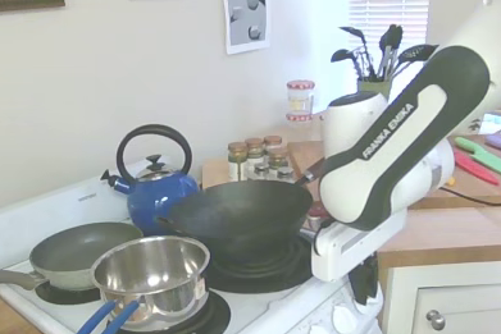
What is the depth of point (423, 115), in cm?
48.5
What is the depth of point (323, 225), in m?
0.71
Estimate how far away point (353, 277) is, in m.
0.81
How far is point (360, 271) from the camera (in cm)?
78.5
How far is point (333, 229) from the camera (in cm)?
72.3
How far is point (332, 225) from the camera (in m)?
0.72
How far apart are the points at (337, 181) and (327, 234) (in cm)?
15.1
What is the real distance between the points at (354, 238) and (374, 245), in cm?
5.5
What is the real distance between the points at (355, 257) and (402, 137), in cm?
28.9
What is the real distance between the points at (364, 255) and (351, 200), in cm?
22.2
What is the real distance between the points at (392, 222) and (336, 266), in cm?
14.0
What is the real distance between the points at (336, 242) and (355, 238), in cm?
5.0
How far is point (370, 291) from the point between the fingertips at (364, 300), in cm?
2.5
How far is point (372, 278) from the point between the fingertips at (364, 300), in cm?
4.6
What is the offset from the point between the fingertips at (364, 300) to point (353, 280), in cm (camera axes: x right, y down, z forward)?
-2.6, -3.6, -2.3
